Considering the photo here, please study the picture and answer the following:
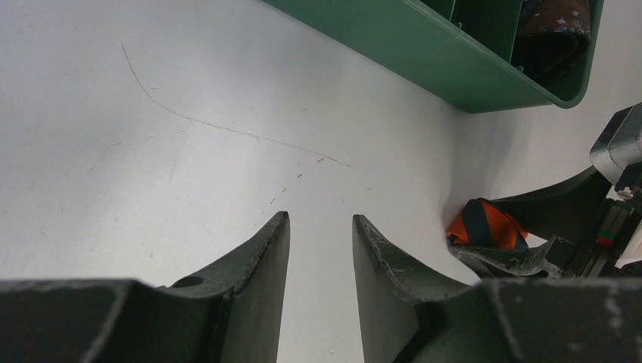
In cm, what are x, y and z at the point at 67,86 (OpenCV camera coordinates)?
(-13.7, -5.1, 17.3)

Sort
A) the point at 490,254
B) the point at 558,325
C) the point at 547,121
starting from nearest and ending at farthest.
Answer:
the point at 558,325, the point at 490,254, the point at 547,121

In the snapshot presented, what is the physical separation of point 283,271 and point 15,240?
145 millimetres

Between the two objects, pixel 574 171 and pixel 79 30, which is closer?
pixel 79 30

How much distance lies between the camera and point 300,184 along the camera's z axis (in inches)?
9.12

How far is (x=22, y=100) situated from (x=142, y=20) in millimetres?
75

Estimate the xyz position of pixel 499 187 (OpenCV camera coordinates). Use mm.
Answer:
(176, 6, 324)

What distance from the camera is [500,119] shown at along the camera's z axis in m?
0.323

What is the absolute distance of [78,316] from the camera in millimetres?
32

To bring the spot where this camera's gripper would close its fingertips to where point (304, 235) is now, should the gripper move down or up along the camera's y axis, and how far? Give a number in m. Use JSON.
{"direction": "down", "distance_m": 0.020}

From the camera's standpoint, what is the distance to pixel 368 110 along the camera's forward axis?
0.256 m

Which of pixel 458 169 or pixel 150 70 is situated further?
pixel 458 169

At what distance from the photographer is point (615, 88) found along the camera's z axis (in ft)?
1.374

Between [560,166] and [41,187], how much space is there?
46.5 centimetres

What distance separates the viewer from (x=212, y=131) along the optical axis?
20.6cm

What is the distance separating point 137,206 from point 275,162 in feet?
0.289

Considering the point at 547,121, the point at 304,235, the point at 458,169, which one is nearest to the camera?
the point at 304,235

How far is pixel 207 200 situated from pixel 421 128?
0.183m

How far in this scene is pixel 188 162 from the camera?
200 millimetres

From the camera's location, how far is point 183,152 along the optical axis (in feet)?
0.651

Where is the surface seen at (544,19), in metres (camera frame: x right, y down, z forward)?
(0.150, -0.110, 0.218)

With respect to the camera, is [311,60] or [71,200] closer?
[71,200]

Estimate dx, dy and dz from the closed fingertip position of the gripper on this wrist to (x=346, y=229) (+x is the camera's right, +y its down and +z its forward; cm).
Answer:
(2.0, 1.8, 9.9)

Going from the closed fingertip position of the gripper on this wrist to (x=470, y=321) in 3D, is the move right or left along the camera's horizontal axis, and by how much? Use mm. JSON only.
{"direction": "right", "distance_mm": 20}

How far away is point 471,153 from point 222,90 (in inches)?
8.98

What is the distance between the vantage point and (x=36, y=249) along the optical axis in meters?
0.168

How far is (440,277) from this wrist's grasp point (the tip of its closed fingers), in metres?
0.078
